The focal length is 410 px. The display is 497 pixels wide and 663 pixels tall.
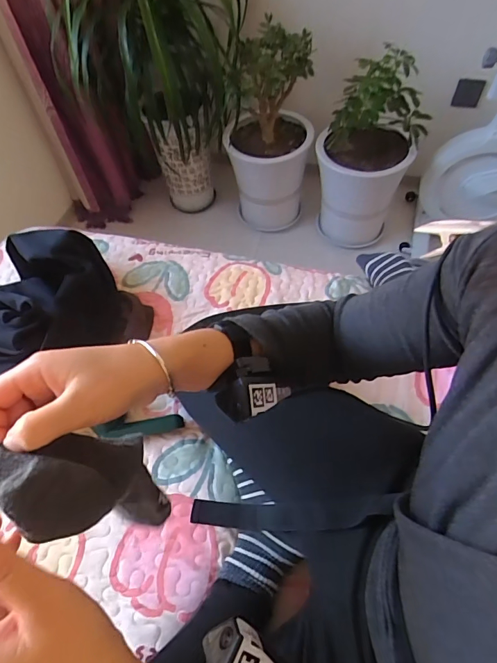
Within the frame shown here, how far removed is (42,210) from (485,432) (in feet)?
5.894

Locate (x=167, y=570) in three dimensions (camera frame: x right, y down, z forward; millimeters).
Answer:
(-109, 324, 552)

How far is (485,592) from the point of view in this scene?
21.8 centimetres

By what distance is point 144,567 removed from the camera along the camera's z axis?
557 millimetres

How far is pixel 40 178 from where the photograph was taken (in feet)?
5.123

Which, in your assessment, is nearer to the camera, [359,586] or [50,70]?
[359,586]

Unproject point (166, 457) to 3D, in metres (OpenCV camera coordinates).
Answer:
(-0.127, 0.194, 0.628)

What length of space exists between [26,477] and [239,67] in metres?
1.411

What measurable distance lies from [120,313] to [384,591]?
564mm

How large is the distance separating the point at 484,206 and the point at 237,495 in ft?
4.497

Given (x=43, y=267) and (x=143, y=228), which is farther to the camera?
(x=143, y=228)

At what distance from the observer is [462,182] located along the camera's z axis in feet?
4.611

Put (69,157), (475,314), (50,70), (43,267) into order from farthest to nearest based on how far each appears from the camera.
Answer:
(69,157) → (50,70) → (43,267) → (475,314)

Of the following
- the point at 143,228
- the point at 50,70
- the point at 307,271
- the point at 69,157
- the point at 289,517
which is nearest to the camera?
the point at 289,517

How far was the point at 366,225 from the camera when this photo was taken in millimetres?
1527

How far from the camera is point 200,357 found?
31.6 centimetres

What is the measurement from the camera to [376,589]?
0.403m

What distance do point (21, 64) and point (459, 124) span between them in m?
1.531

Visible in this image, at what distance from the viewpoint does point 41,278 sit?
0.757 metres

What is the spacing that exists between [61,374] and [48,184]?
1.602 meters

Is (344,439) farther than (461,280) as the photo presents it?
Yes

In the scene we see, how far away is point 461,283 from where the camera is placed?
0.916 ft

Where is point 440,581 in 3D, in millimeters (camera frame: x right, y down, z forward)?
(117, 152, 249)
